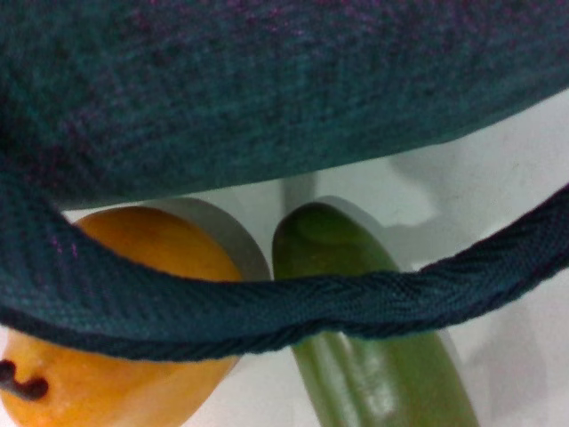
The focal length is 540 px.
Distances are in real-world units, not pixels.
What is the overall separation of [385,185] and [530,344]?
83mm

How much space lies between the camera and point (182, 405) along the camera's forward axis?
6.56 inches

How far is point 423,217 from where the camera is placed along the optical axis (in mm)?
220

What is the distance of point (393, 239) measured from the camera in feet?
0.730

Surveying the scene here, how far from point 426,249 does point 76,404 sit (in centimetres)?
14.2

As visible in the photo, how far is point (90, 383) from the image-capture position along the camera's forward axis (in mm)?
137

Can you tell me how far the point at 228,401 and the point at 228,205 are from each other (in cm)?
8.1

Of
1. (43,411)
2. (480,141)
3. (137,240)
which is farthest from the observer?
(480,141)

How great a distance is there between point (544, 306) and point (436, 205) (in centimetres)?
5.6

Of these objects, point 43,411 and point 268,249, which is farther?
point 268,249

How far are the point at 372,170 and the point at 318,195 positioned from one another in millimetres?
25

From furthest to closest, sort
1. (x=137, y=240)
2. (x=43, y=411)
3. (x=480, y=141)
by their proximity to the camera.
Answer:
(x=480, y=141) > (x=137, y=240) > (x=43, y=411)

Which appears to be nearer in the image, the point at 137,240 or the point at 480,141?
the point at 137,240

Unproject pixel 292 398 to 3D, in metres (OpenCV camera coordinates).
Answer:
(0.001, 0.073, 0.216)

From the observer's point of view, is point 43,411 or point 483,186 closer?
point 43,411

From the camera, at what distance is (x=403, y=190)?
22.1cm

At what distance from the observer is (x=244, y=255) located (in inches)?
9.08

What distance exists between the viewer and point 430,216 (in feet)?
0.721

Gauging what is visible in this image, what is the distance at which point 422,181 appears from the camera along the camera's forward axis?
219 mm

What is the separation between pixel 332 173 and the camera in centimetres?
22.4

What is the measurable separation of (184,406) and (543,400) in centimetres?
13.8

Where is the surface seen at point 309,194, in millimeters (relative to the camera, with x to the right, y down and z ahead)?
(8, -9, 226)

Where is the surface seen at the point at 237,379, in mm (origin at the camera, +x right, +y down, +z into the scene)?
(-21, 66, 218)
